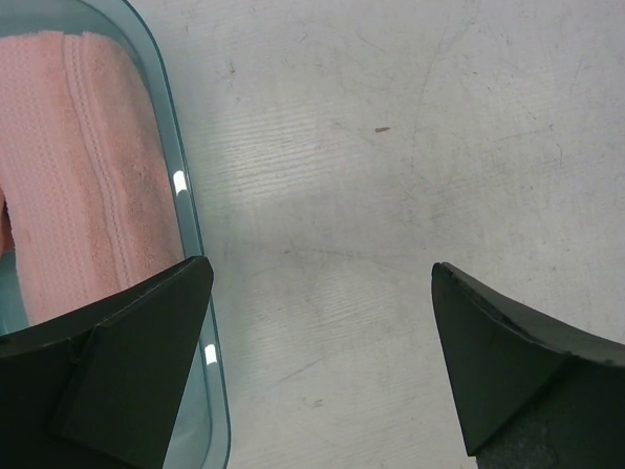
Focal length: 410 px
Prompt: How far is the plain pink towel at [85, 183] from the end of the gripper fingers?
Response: About 0.164 meters.

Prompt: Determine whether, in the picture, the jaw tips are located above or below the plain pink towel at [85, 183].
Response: Below.

